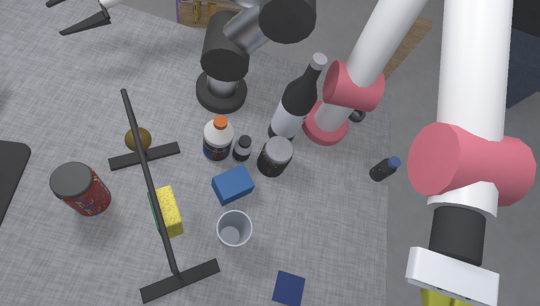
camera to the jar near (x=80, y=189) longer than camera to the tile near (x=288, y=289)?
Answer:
no
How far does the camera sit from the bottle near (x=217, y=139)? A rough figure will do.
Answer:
668 millimeters
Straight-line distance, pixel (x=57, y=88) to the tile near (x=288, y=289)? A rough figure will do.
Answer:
743 millimeters
